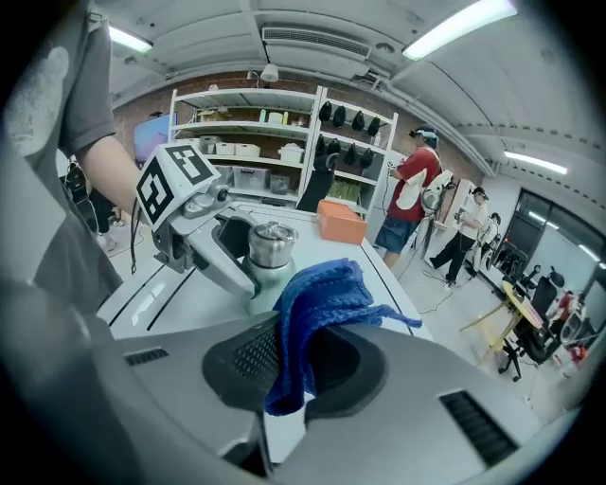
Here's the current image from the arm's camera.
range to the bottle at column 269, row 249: 0.141 meters
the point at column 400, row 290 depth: 0.296 meters
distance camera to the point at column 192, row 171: 0.126 meters
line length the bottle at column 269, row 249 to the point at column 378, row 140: 2.201 meters
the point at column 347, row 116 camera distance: 1.524 meters
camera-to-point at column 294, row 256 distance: 0.361 meters
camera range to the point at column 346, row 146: 1.699 meters
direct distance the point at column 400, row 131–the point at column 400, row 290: 3.119 meters
